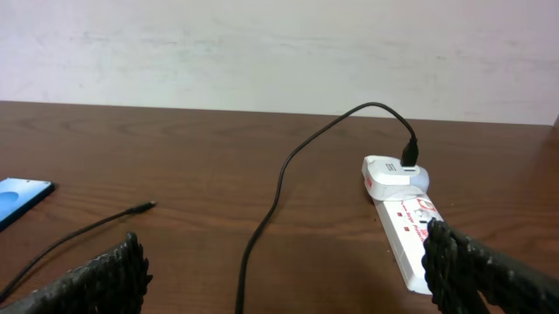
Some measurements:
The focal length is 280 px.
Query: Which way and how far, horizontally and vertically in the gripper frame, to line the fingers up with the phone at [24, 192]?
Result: Left by 32.4 cm, down by 12.0 cm.
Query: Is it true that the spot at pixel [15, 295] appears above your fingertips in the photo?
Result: No.
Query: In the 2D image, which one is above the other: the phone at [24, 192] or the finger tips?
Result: The phone at [24, 192].
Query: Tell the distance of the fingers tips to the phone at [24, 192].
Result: 41.6 cm.
